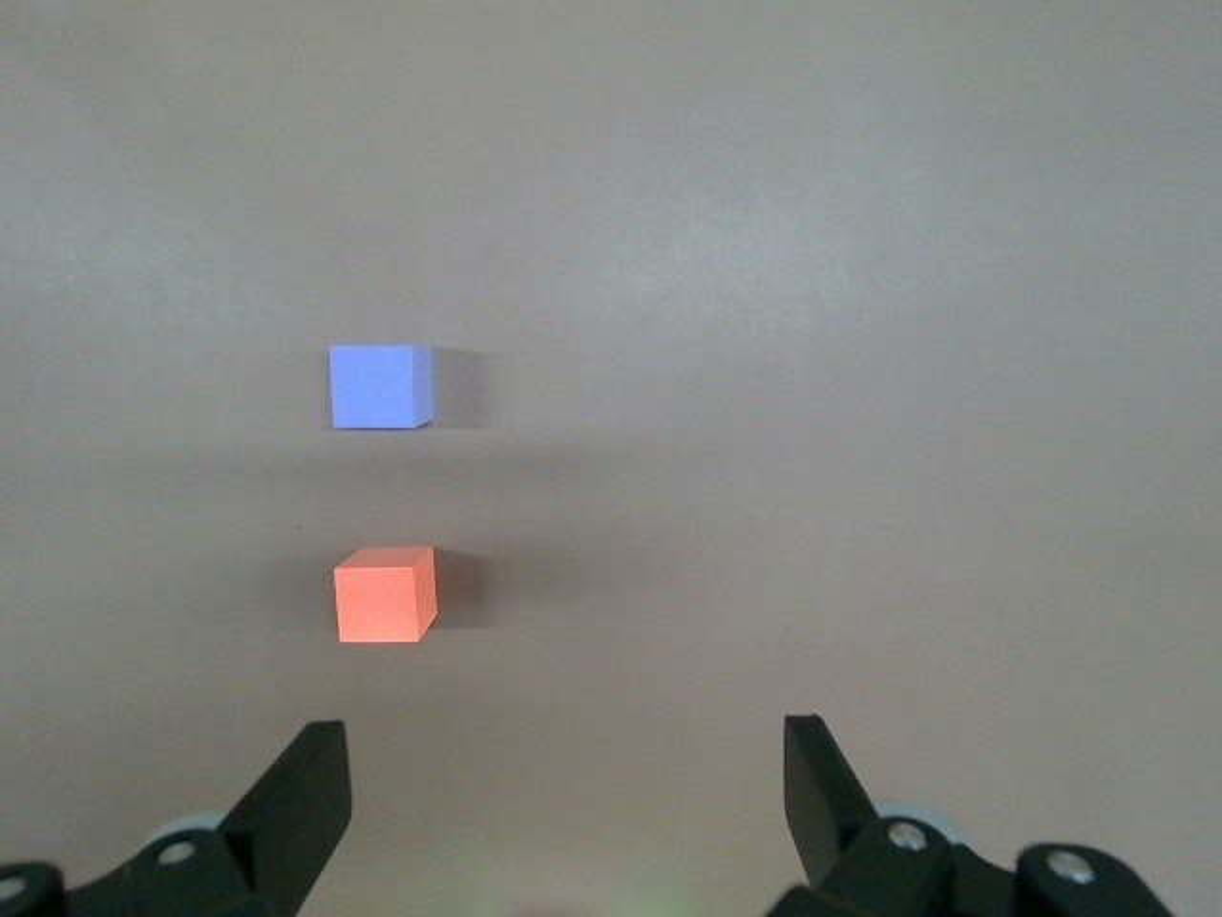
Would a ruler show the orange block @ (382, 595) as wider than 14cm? No.
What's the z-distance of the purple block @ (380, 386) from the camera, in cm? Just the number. 54
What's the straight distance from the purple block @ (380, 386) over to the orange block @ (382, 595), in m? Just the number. 0.16
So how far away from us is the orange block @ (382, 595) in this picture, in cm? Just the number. 56
